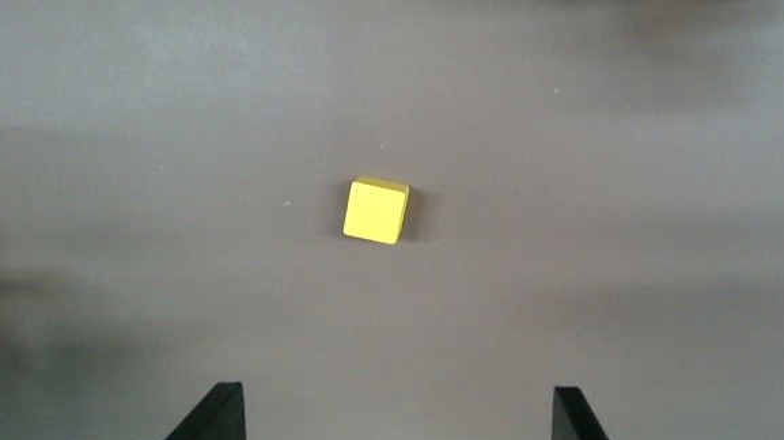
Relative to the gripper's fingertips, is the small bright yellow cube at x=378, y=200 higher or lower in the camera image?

Higher

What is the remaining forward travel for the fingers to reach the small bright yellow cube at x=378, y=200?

About 31.4 cm

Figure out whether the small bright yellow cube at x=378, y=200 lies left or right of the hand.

Left

